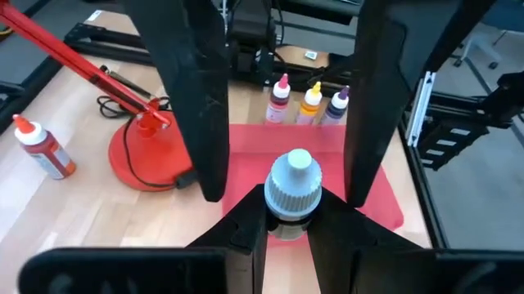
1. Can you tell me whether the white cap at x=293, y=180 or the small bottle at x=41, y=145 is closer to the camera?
the white cap
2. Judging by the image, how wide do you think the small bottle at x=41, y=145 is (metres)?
0.036 metres
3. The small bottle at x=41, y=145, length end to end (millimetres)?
112 millimetres
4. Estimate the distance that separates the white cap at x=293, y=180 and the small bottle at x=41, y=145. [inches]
15.6 inches
